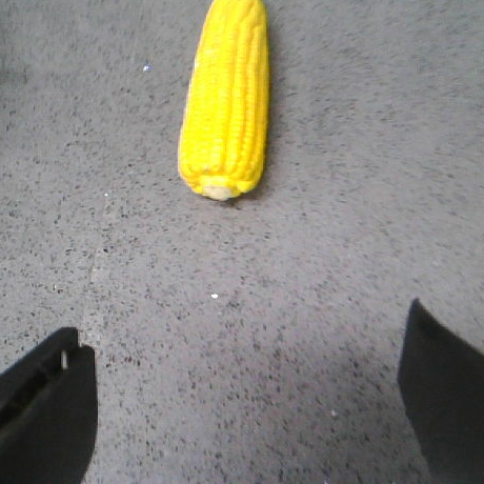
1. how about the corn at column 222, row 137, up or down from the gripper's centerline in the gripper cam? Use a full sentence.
The gripper, to aim squarely at the corn, must move in the image up.
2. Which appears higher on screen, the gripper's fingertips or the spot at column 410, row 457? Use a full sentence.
In the picture, the gripper's fingertips appear higher than the spot at column 410, row 457.
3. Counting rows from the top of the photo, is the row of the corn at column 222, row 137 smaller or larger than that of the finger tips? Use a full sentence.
The row number is smaller for the corn at column 222, row 137.
